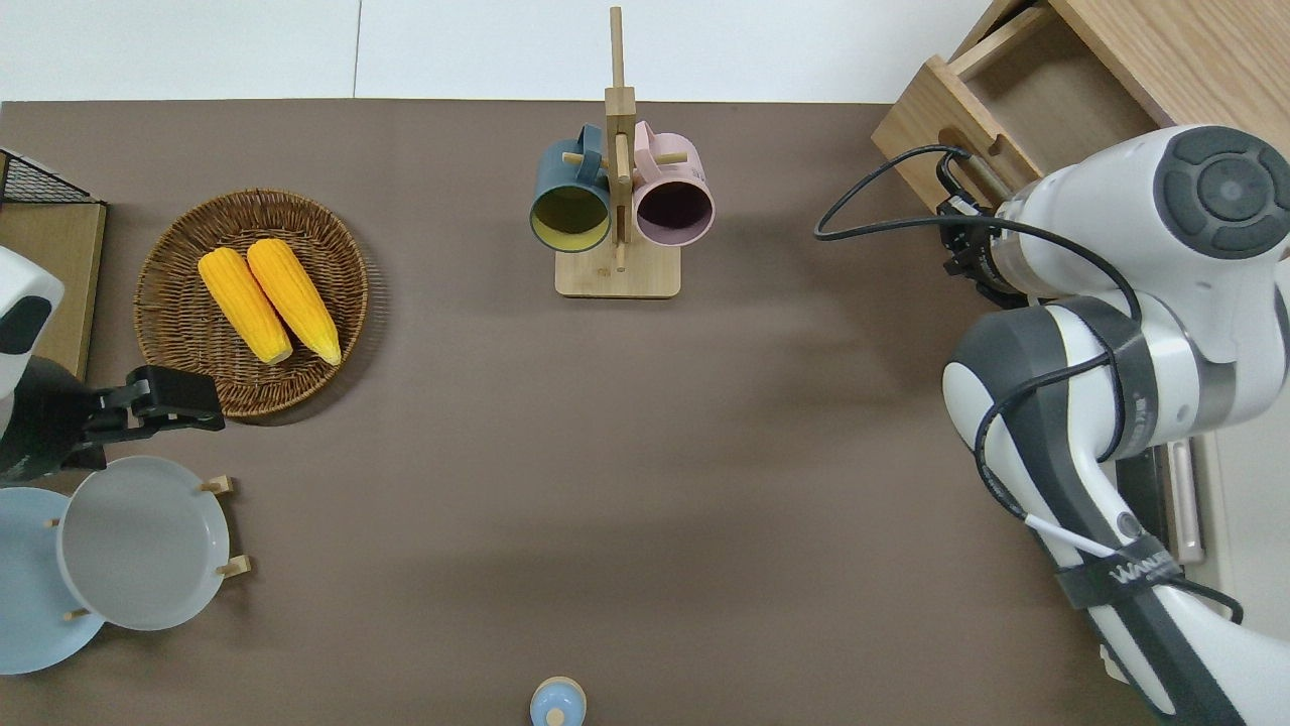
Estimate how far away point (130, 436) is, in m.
0.45
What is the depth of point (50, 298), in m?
0.35
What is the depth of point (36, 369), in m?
0.39
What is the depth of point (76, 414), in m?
0.40
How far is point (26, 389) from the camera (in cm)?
36.9
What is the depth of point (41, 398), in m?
0.38
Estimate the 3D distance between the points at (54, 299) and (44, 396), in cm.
6.2
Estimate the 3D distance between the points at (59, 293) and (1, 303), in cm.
2.4
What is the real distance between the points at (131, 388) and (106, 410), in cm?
2.0
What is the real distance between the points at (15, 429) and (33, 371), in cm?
3.5
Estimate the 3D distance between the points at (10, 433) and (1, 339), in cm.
5.7
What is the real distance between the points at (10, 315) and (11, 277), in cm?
1.9
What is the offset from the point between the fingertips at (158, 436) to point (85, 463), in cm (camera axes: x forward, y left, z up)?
-2.2, 3.7, -1.7
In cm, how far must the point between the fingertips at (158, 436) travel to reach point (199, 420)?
5.7
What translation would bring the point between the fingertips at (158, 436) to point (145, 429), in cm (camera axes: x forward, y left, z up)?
-6.8, -3.9, 1.2
